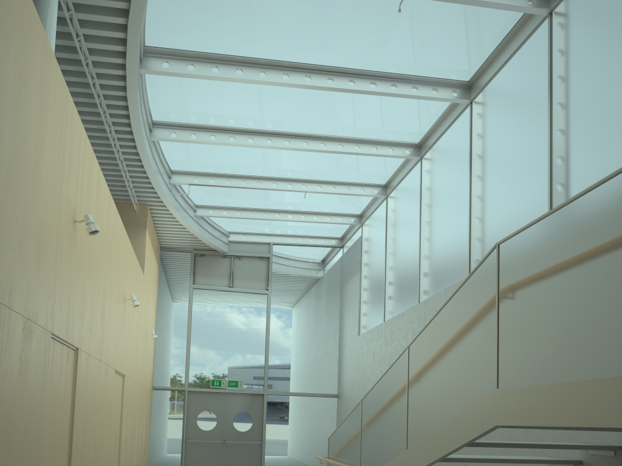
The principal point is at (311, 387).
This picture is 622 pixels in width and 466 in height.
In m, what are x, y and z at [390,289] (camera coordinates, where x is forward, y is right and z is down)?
(10.19, 1.56, -1.93)

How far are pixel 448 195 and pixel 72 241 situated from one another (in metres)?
5.54

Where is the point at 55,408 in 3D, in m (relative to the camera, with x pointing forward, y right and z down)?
(4.50, -2.23, 0.19)

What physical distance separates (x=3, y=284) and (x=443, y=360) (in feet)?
10.5

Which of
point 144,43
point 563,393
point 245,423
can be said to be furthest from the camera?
point 245,423

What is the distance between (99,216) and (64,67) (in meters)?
1.81

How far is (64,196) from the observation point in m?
4.36

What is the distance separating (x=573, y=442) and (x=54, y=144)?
519 cm

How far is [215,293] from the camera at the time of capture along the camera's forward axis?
1318 centimetres

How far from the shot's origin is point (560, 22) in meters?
5.45

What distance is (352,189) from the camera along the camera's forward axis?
34.4 ft

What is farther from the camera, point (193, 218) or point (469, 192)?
point (193, 218)

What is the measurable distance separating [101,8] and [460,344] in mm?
4830

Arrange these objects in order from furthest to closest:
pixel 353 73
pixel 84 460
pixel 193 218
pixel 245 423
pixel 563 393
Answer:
pixel 245 423 > pixel 193 218 > pixel 353 73 > pixel 84 460 > pixel 563 393

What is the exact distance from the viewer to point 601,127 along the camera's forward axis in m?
4.80

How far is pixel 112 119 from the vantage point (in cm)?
700

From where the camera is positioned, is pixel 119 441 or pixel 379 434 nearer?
pixel 379 434

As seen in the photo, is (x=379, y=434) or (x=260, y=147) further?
(x=260, y=147)

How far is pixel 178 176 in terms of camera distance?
9.76 metres

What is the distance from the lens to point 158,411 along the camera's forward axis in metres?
12.7

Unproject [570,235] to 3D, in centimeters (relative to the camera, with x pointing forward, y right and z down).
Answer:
(283, 142, -83)

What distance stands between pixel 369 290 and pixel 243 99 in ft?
16.7

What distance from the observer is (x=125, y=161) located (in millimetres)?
8239
